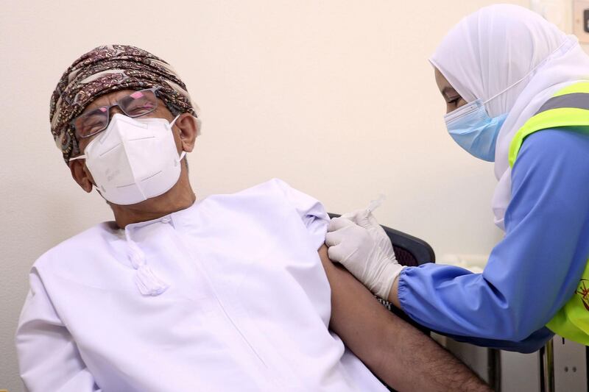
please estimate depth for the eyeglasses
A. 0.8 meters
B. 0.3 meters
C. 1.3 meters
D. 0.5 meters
C
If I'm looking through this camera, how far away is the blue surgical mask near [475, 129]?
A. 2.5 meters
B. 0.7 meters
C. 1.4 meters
C
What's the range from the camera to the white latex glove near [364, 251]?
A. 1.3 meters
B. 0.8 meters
A
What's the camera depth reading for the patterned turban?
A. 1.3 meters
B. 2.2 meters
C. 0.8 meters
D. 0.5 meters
A
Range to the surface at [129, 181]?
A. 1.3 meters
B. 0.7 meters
A
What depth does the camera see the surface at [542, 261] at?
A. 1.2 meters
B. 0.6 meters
A
